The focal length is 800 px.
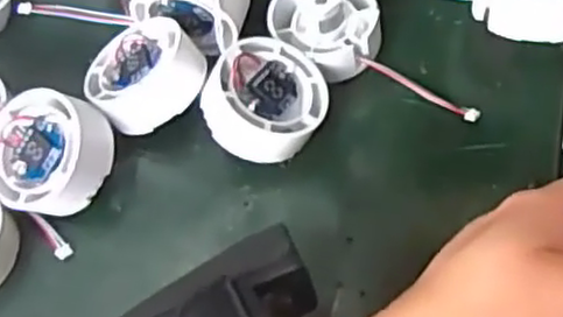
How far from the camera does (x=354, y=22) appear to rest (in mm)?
393

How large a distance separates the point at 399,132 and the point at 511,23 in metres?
0.073

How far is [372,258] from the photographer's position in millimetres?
347

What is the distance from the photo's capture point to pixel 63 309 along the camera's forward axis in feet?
1.192

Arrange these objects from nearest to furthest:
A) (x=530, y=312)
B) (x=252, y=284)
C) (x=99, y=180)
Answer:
(x=530, y=312)
(x=252, y=284)
(x=99, y=180)

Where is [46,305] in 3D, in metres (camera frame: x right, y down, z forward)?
(-0.104, 0.065, 0.365)

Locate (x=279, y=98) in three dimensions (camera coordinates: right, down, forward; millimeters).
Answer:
(-1, -28, 365)

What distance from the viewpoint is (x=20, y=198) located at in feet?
1.184

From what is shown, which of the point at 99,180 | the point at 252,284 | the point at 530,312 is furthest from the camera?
the point at 99,180

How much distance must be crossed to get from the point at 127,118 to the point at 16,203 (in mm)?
61

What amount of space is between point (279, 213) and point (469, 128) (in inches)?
3.81

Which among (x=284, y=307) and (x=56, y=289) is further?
(x=56, y=289)

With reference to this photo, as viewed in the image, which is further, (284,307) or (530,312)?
(284,307)

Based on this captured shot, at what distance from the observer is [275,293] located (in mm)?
283

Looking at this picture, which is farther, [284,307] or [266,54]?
[266,54]

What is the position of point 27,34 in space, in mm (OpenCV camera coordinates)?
(-140, -69, 447)

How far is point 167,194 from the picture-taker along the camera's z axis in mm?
384

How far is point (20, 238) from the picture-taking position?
37.5 centimetres

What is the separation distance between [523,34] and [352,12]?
0.084 meters

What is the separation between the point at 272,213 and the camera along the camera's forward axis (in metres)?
0.368

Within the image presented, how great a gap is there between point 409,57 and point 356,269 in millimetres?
114

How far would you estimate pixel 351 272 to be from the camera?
0.344 metres

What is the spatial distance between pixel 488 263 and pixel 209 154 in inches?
6.68
